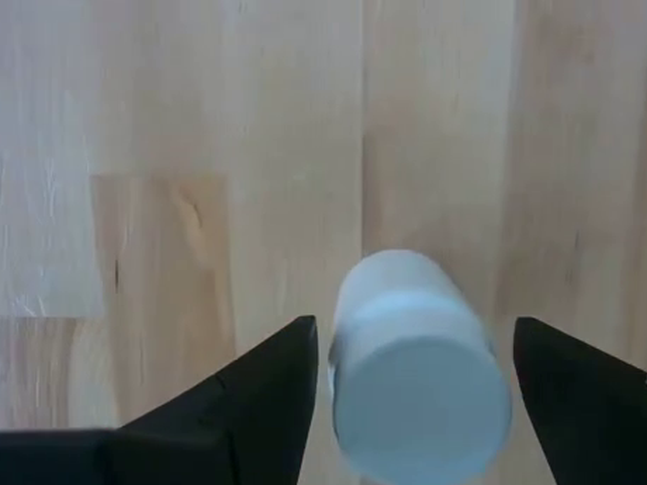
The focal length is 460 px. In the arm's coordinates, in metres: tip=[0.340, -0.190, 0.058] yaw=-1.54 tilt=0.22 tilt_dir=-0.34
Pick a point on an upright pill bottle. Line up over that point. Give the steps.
Upright pill bottle: pixel (418, 369)
Going straight down, the gripper lands at: (419, 336)
Gap right in the picture ≈ -0.003 m
Gap up in the picture ≈ 0.000 m
Picture right, in the arm's axes = (cos(yaw), sin(yaw)) = (cos(-1.54), sin(-1.54)) = (0.031, -1.000)
Picture up, in the arm's axes = (-sin(yaw), cos(yaw)) = (1.000, 0.031)
Move = gap right * picture right + gap up * picture up = -0.003 * (0.031, -1.000) + 0.000 * (1.000, 0.031) = (0.000, 0.003) m
Target = tip + move = (0.340, -0.190) + (0.000, 0.003) = (0.340, -0.187) m
Length of the move = sqrt(0.000^2 + 0.003^2) = 0.003 m
Lined up already (within 0.02 m)? 0.003 < 0.02, so yes
